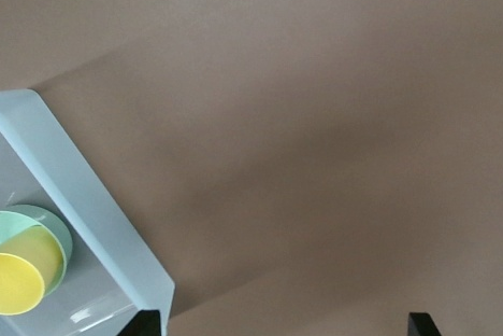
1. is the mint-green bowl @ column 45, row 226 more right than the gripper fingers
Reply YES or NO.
NO
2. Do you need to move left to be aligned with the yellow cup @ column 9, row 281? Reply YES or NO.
YES
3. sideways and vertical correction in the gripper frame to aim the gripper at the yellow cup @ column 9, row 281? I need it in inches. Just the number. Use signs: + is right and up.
(-12.1, -3.4)
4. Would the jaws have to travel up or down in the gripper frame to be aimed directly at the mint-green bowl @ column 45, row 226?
down
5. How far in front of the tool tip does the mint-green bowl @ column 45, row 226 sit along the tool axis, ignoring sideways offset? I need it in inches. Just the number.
12.5
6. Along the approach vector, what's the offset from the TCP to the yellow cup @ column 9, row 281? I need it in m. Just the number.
0.259
